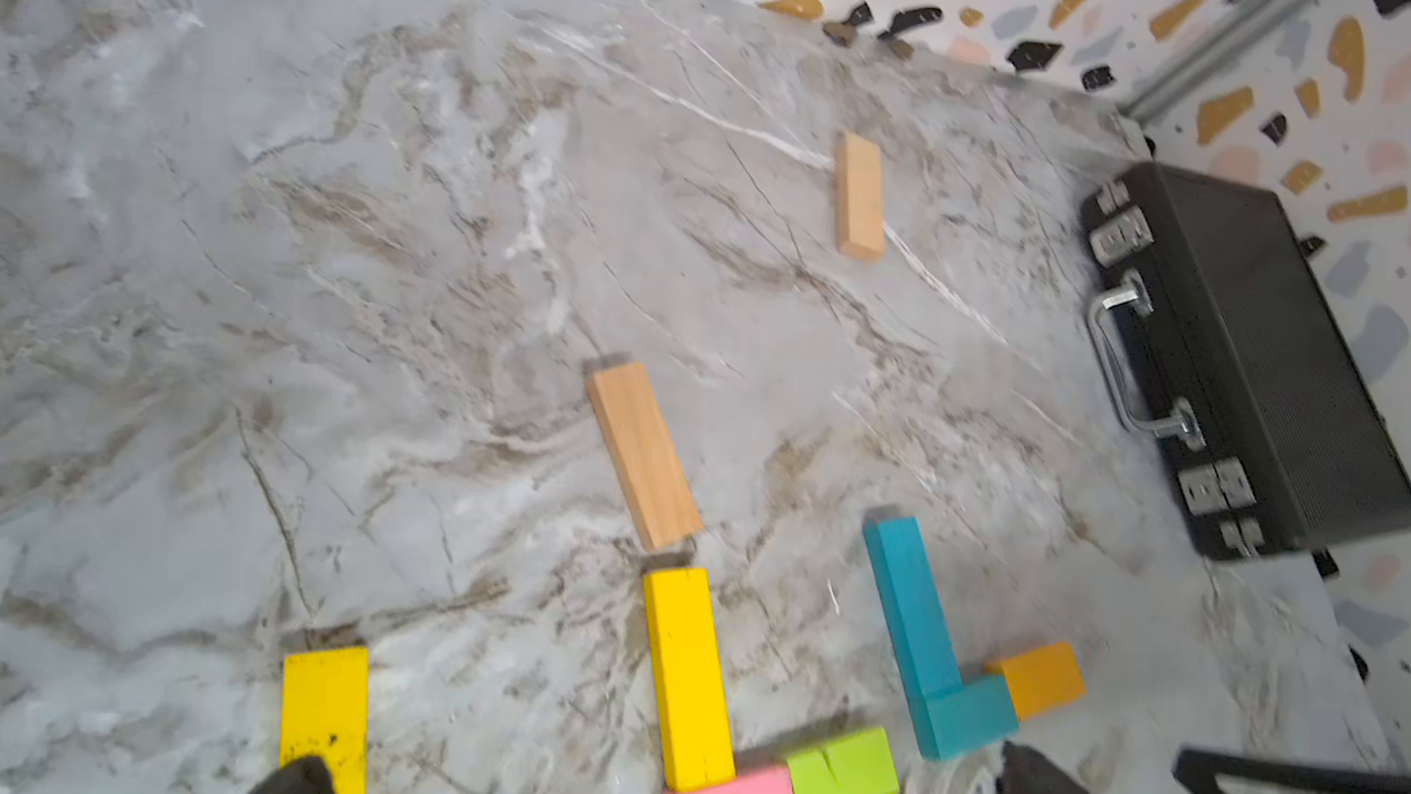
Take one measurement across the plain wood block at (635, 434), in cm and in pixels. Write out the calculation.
Real span ≈ 8.9 cm
Edges: (612, 368), (675, 543)
Apparent span = sqrt((675 - 612)^2 + (543 - 368)^2) = 186 px
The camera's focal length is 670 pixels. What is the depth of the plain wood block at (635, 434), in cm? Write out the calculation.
Depth = focal length * real span / apparent span = 670 * 8.9 / 186 = 32.1 cm
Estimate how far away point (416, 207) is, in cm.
34.9
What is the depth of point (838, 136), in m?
0.495
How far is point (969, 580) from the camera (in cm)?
41.1
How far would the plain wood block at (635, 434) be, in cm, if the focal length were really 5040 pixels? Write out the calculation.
Depth = focal length * real span / apparent span = 5040 * 8.9 / 186 = 241.2 cm
